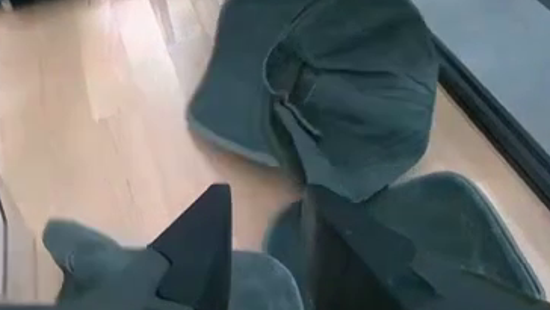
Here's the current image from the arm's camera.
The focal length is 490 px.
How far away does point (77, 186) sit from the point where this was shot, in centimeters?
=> Looks like 42.5 cm.
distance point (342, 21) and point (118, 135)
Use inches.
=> About 9.3 in apart.
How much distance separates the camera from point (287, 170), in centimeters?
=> About 42.2 cm.
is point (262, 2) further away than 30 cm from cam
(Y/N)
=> Y
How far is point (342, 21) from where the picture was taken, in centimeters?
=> About 45.2 cm from the camera.
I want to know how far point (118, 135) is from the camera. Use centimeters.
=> It's roughly 46.1 cm from the lens.
